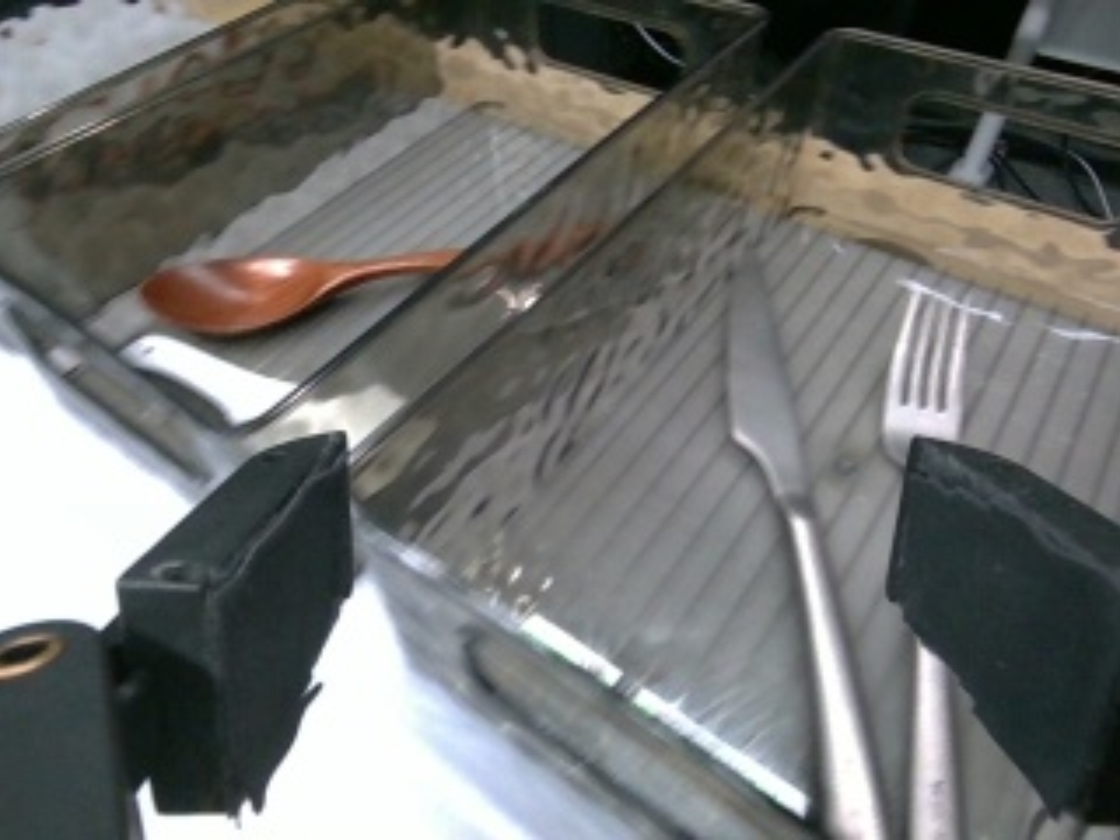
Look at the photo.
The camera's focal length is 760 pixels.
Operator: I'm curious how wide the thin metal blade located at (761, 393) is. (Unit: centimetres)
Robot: 2.1 cm.
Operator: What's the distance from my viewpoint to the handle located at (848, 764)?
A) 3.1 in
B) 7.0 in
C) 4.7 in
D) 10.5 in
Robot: B
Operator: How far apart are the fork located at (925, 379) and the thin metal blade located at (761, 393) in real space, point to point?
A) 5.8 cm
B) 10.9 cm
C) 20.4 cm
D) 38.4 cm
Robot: A
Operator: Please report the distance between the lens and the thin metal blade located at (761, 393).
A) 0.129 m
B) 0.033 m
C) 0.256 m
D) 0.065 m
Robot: C
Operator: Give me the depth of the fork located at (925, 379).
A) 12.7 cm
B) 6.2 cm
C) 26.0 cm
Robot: C
